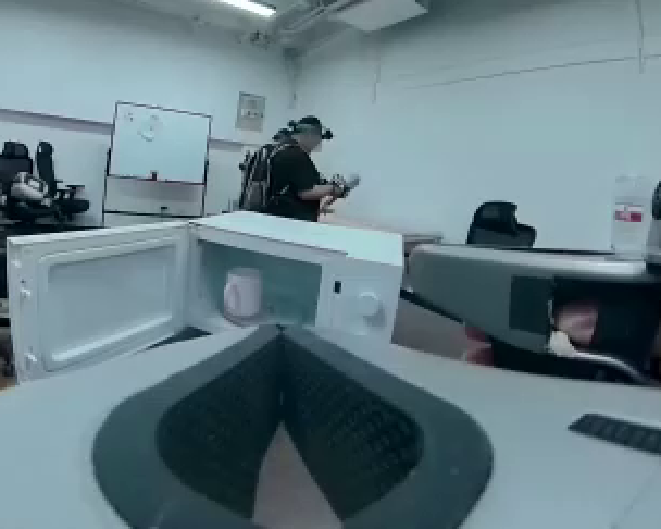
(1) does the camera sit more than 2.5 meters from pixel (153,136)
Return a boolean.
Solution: True
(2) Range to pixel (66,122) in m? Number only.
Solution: 2.91
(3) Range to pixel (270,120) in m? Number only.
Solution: 4.69
